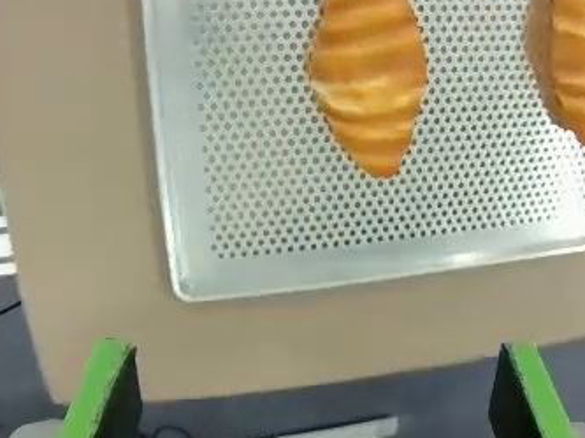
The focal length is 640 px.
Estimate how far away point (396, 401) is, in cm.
164.5
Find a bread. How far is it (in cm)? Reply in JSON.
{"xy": [369, 50], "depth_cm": 36.3}
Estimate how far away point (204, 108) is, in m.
0.401
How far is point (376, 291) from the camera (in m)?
0.469
